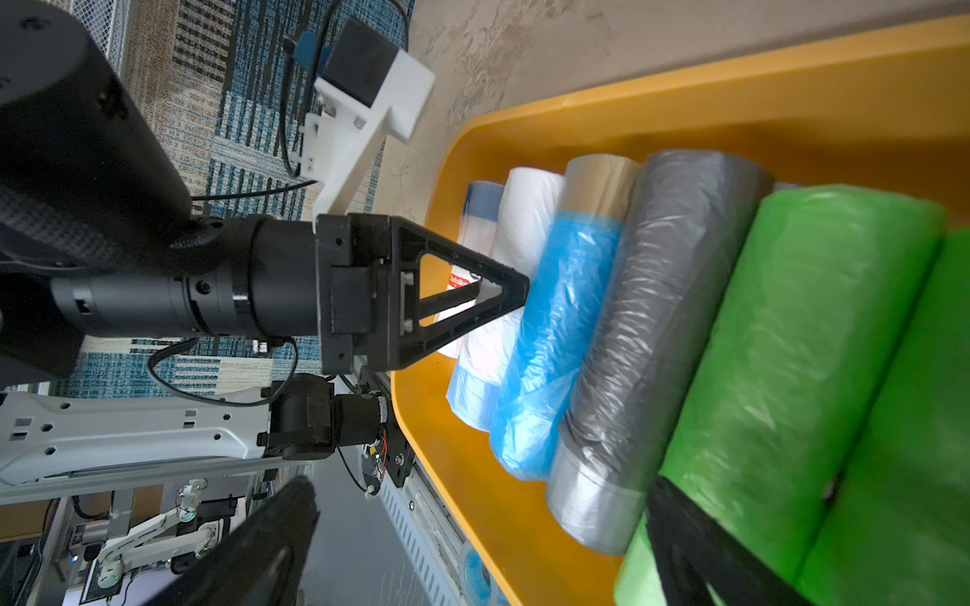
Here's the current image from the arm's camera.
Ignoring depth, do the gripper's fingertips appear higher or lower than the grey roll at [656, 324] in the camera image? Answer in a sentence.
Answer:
The gripper's fingertips are lower in the camera image.
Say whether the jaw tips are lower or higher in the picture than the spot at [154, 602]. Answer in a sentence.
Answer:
In the picture, the jaw tips appear higher than the spot at [154, 602].
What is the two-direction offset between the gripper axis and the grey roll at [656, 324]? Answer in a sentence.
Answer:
To line the gripper up with the grey roll at [656, 324] in its own frame, it should move 6.6cm right and 2.3cm up.
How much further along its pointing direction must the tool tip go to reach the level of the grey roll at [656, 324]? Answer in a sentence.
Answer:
Along the tool axis, the grey roll at [656, 324] sits beyond the tool tip by 4.9cm.
